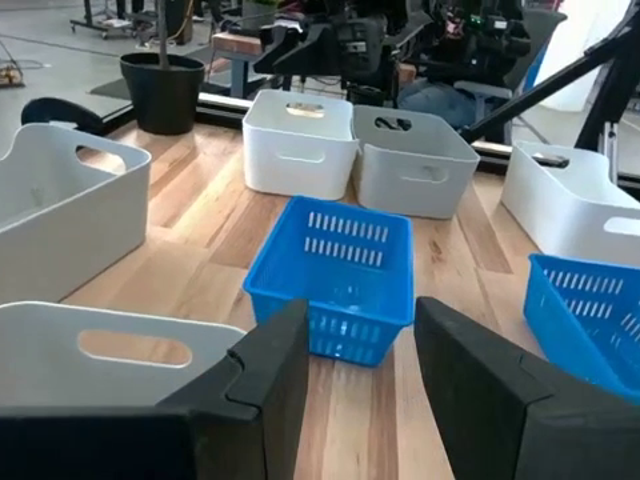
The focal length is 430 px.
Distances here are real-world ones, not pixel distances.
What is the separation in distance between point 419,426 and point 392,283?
124mm

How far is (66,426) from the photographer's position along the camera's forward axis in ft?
0.114

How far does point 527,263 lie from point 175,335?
0.379m

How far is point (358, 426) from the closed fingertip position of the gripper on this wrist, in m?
0.177

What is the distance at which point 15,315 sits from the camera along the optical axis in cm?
20.9

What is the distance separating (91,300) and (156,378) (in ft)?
0.421

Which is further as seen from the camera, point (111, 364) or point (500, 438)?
point (111, 364)

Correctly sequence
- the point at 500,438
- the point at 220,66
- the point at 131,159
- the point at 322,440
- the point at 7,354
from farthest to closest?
1. the point at 220,66
2. the point at 131,159
3. the point at 322,440
4. the point at 7,354
5. the point at 500,438

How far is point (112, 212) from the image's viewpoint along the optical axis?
339 mm

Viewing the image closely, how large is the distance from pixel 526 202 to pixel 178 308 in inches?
16.50

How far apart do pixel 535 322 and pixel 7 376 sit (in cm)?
36.1

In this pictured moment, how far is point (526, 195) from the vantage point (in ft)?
1.709

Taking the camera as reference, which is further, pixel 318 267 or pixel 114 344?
pixel 318 267

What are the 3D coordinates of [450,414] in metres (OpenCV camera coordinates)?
(0.025, 0.034, 0.083)

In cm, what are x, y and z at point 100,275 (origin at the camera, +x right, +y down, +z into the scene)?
(-17.6, 2.8, 34.9)

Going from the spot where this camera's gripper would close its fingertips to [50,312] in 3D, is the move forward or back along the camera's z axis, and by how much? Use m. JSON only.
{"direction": "forward", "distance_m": 0.105}

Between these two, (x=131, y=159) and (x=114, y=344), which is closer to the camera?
(x=114, y=344)

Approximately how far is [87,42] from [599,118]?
13.656 feet

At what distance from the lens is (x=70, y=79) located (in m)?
2.977

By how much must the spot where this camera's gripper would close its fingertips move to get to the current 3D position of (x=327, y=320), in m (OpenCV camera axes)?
(-0.007, 0.033, 0.175)

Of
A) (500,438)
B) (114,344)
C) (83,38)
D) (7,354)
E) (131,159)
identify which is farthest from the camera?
(83,38)

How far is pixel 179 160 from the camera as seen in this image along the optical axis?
1.832 feet

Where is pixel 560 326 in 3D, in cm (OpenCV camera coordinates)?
(17.7, 6.3, 31.2)

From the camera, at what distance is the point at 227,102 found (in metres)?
0.725

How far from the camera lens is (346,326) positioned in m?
0.284

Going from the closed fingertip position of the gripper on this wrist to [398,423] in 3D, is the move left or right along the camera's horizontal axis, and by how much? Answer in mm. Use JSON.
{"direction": "right", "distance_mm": 36}

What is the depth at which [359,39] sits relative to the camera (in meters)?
0.481
